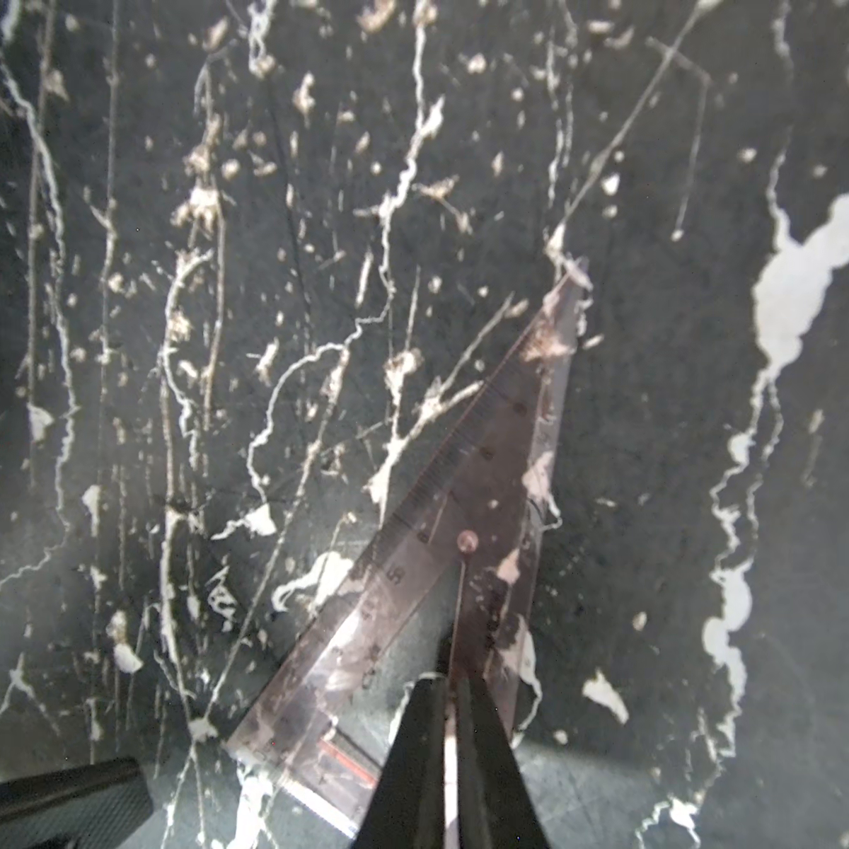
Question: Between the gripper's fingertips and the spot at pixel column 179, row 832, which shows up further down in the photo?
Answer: The spot at pixel column 179, row 832.

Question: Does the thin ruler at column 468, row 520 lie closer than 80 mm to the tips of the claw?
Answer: Yes.

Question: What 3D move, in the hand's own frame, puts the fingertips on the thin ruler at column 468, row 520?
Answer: 3 mm to the left / 35 mm up / 9 mm forward.

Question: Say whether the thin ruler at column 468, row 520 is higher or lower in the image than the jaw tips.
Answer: Higher.

